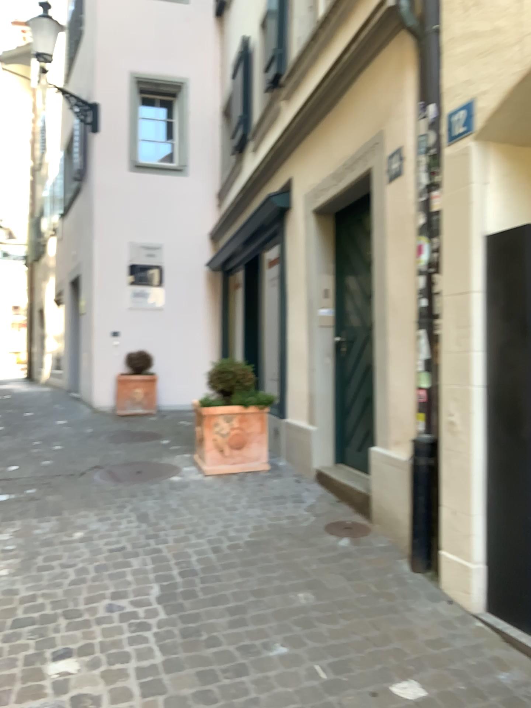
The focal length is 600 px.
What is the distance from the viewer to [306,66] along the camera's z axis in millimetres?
4367

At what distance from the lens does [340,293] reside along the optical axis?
4.73 m

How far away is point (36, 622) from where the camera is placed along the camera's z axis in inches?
100

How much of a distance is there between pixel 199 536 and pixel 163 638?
106cm

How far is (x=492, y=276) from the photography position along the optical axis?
105 inches

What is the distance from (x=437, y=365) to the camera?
118 inches

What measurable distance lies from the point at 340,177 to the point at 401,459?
6.76 feet

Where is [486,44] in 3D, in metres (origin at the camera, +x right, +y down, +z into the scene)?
(0.97, -1.36, 2.64)

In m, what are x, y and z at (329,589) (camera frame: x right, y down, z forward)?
(0.30, 1.14, 2.87)

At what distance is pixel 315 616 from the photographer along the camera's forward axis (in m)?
2.62

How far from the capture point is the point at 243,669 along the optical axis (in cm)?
224

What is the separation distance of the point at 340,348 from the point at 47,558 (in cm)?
261

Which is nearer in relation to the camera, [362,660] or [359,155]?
[362,660]

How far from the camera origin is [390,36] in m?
3.39

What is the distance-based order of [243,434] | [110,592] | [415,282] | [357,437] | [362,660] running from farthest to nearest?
[243,434], [357,437], [415,282], [110,592], [362,660]

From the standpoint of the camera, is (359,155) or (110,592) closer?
(110,592)

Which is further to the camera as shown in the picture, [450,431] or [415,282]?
[415,282]

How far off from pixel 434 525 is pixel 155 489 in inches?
86.4

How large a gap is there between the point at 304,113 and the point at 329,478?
2.79m

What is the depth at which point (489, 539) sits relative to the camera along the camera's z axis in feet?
8.59

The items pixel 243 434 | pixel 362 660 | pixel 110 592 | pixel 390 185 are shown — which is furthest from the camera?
pixel 243 434

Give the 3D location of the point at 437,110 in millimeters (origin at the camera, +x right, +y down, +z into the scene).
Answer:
(848, -1201, 2965)

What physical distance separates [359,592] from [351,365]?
82.4 inches
